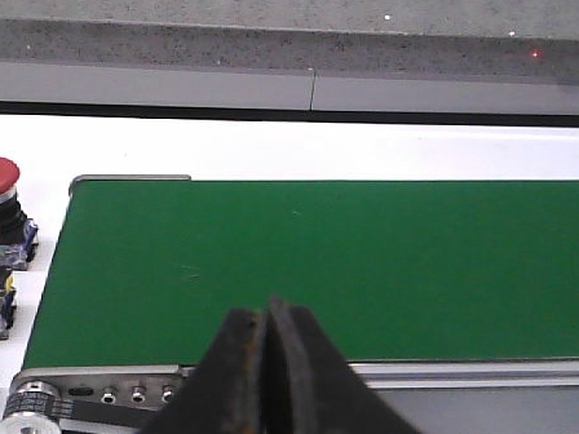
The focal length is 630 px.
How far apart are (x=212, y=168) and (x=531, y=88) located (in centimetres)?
31.3

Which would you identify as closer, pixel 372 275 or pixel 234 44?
pixel 372 275

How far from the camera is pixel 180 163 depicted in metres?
0.55

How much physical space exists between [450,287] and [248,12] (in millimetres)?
328

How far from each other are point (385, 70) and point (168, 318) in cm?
34.5

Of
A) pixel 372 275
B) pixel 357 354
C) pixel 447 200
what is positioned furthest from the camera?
pixel 447 200

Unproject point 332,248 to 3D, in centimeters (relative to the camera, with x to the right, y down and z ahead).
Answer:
(2.6, 1.9, 38.0)

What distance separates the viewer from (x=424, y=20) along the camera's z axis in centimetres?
57.8

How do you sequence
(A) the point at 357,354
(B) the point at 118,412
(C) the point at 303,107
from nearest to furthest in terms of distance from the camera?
(B) the point at 118,412 < (A) the point at 357,354 < (C) the point at 303,107

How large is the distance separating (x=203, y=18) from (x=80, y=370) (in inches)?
13.73

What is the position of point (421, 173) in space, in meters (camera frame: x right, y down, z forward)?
(0.115, -0.038, 0.558)

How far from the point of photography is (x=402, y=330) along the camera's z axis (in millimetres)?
337

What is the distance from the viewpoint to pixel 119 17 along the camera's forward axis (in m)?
0.54

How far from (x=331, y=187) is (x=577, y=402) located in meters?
0.20

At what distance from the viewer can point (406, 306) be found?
0.35m

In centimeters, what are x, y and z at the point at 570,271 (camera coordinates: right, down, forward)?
(16.3, 3.2, 37.9)

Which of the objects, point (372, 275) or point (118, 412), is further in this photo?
point (372, 275)

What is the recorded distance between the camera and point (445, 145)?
1.950 feet

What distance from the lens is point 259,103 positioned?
23.57 inches

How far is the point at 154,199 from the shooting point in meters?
0.40

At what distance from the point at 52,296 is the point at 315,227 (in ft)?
0.52

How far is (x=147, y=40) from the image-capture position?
0.55 metres

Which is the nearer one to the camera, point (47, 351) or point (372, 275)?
point (47, 351)
